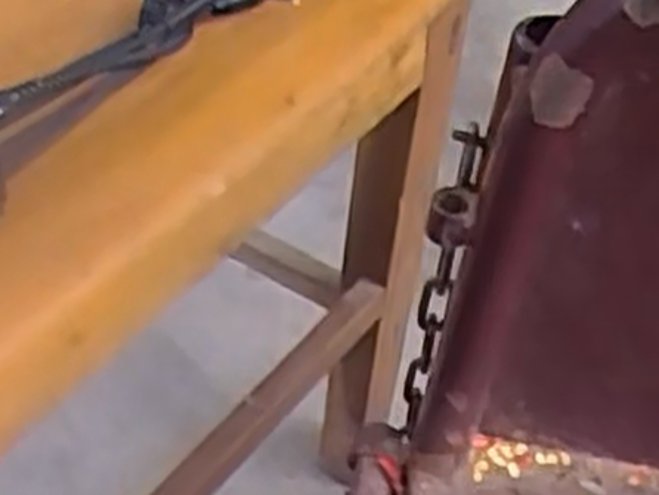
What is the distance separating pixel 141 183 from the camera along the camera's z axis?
1.502 ft

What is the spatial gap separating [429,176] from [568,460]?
0.906 feet

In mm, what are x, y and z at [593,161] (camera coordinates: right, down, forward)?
(67, -22, 298)

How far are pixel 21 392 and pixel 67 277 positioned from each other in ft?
0.151

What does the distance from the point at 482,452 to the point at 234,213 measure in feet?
0.486

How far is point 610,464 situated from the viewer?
39.2 centimetres

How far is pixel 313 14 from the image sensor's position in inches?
21.38

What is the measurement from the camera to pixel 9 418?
0.413m

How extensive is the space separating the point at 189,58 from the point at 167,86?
0.027 metres

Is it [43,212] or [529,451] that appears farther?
[43,212]

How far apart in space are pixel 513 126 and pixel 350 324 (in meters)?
0.408

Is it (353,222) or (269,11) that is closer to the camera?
(269,11)

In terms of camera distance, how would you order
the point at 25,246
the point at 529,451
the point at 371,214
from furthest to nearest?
1. the point at 371,214
2. the point at 25,246
3. the point at 529,451

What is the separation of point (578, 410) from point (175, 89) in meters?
0.224

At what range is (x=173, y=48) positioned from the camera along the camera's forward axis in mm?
506

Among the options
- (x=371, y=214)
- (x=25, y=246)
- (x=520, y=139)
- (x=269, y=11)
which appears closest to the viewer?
(x=520, y=139)

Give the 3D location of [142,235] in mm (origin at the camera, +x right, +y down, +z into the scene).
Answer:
(-72, -5, 442)

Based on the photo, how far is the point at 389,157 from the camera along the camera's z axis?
0.628m

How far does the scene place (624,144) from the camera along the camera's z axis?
0.959ft

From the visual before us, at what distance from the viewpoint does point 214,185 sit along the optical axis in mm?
466

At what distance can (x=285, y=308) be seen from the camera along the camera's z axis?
1015 mm

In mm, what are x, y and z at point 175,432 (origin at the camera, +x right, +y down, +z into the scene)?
(-117, 140, 866)

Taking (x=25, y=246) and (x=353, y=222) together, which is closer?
(x=25, y=246)
